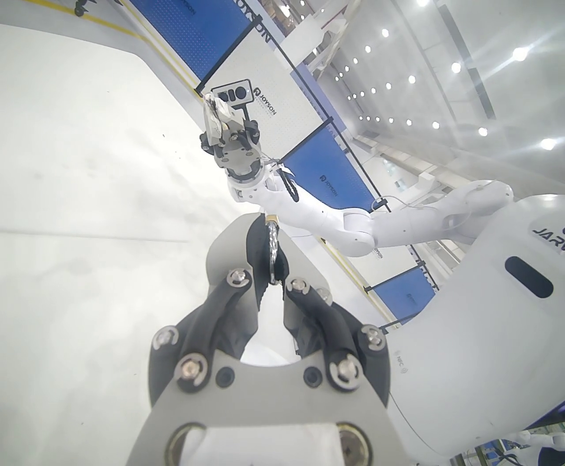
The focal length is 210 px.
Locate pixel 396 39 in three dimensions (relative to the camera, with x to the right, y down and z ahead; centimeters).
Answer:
(258.0, -409.2, 414.7)

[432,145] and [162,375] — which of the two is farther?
[432,145]

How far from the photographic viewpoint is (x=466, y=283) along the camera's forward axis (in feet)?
1.075

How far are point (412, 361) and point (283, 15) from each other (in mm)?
6446

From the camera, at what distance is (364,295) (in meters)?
4.001

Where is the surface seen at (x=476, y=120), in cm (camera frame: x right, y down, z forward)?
(403.4, -223.6, 390.2)

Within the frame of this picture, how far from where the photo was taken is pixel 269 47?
2436 millimetres

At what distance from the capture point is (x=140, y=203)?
1.112 feet

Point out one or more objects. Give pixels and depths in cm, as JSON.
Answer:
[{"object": "metal shackle", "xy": [272, 259], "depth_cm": 10.9}]

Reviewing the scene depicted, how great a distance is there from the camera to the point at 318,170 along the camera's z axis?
3.116m

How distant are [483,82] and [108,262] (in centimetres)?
552.2

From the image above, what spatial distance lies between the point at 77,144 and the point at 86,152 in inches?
0.62

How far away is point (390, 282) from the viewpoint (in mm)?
3826

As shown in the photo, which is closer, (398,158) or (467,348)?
(467,348)

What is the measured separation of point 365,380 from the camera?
0.197 ft

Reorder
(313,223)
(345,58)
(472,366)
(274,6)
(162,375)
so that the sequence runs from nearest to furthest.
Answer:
(162,375)
(472,366)
(313,223)
(274,6)
(345,58)

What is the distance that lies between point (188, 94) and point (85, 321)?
3112 millimetres

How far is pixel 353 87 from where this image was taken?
18.534 ft
